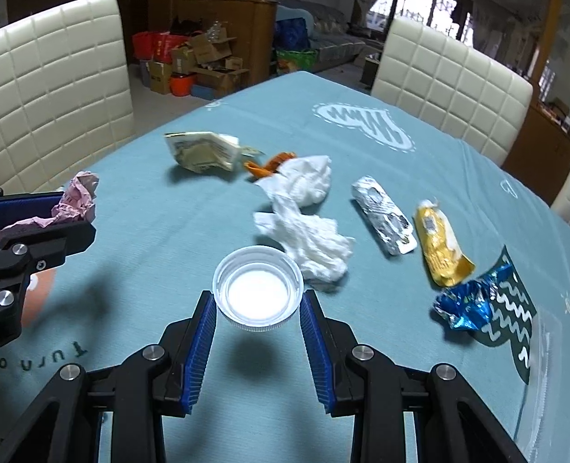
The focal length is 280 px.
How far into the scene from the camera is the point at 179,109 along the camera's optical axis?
1942 millimetres

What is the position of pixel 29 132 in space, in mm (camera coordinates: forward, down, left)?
(374, -208, 513)

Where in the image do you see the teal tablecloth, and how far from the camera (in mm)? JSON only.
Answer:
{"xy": [166, 232], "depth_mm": 213}

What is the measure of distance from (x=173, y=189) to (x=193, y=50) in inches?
88.21

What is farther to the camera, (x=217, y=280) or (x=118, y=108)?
(x=118, y=108)

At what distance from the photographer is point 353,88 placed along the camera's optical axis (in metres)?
2.852

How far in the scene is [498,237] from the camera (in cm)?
29.1

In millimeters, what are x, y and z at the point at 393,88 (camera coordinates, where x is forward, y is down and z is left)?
(611, -357, -280)

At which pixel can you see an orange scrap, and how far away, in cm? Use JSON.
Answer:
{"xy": [269, 163], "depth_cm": 28.0}

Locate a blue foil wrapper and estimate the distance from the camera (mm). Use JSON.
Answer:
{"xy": [465, 305], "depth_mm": 186}

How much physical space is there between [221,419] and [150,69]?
8.981ft

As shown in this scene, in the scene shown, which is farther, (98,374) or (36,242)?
(36,242)

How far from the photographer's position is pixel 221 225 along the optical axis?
0.227m

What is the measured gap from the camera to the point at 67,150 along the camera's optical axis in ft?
1.584

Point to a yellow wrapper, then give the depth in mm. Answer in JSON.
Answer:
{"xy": [440, 241], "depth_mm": 230}

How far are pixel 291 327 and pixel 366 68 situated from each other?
3.395m

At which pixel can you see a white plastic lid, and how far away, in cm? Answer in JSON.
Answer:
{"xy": [257, 289], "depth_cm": 13.4}

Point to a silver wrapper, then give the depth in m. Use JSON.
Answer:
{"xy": [382, 216], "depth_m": 0.236}

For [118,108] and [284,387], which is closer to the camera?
[284,387]

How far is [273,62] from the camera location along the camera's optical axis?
2288 millimetres

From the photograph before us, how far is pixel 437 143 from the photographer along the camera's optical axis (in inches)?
16.84

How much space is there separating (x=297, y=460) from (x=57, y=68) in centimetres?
69.8

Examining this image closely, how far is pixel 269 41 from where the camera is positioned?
1.926 m
